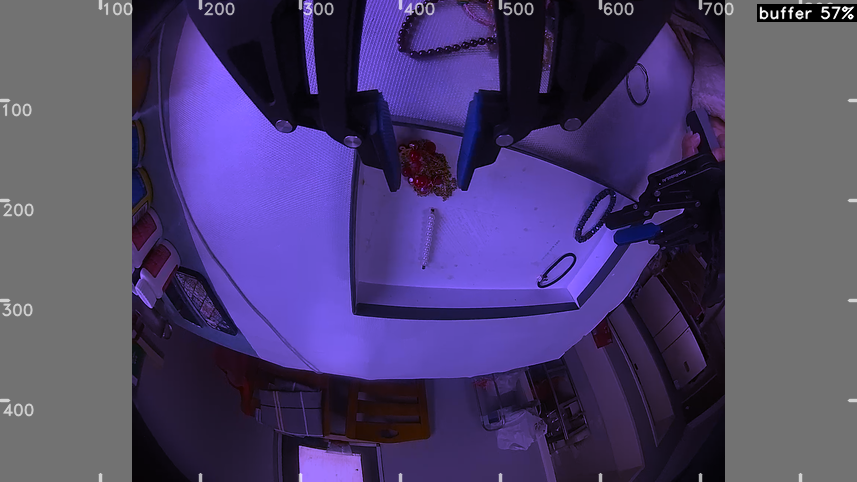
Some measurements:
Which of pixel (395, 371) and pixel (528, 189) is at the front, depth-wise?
Should be pixel (528, 189).
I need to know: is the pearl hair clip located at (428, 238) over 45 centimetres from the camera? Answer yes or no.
No
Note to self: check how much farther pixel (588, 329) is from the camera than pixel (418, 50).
The gap is 34.3 centimetres.
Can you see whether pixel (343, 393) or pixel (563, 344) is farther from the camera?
The farther one is pixel (343, 393).
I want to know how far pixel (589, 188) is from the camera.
Maybe 18.8 centimetres.
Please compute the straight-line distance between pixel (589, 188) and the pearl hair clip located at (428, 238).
17.2 centimetres or so.
